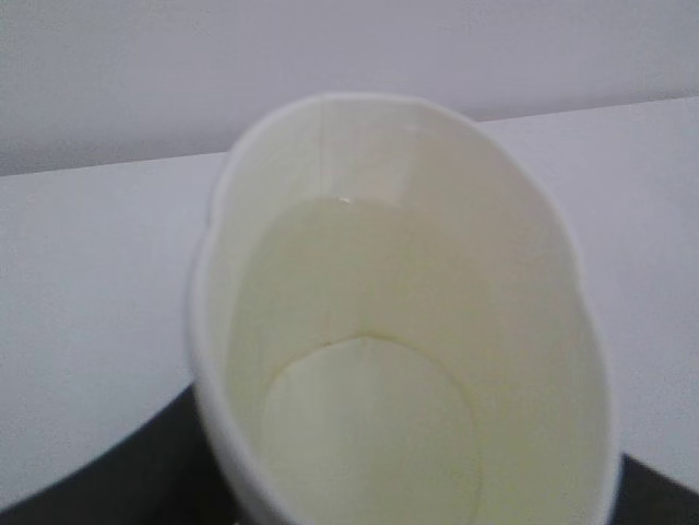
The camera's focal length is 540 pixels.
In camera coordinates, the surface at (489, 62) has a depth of 44.7 cm.
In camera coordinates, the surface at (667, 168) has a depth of 44.9 cm.
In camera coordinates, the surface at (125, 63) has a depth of 31.9 cm.
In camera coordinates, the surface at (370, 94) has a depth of 41.4 cm.
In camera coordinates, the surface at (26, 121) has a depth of 31.8 cm.
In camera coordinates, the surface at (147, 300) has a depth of 25.4 cm.
